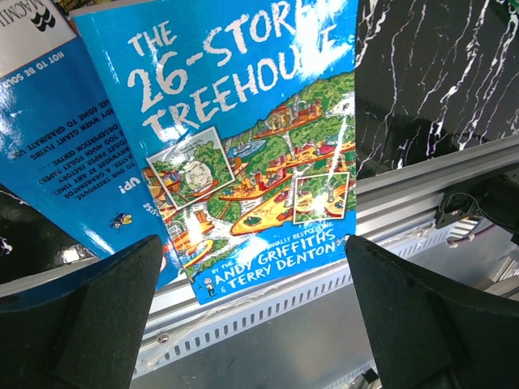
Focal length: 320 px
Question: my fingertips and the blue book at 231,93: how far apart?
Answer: Distance from the fingertips to the blue book at 231,93: 7 cm.

